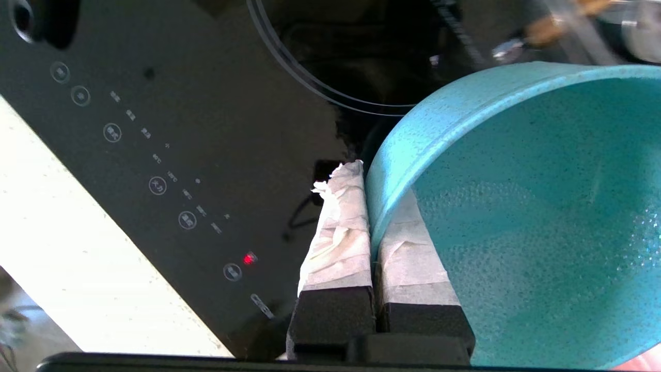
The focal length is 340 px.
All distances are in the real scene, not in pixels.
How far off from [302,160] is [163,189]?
103 millimetres

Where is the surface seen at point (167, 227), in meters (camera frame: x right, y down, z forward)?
(-0.119, 0.027, 0.244)

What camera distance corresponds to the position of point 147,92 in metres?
0.226

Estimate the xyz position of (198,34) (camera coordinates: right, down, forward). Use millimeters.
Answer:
(-85, -100, 214)

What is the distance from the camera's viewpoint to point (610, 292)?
0.540ft

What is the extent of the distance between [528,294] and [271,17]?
219 mm

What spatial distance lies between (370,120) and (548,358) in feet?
0.535

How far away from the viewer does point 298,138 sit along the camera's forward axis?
0.224m

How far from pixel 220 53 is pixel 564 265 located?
23.7 cm

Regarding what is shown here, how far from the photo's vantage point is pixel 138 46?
0.219m

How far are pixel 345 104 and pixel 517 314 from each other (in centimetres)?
15.7

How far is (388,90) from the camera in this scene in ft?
0.701

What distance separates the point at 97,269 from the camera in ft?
0.845

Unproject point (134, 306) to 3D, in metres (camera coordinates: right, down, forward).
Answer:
(-0.154, 0.090, 0.260)

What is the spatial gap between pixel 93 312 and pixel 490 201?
0.983 ft

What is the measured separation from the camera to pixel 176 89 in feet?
0.733

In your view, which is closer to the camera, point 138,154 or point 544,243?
point 544,243

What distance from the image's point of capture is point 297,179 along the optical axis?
0.230 metres

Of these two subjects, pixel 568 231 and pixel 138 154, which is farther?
pixel 138 154

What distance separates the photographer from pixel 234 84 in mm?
220

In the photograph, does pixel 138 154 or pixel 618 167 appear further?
pixel 138 154
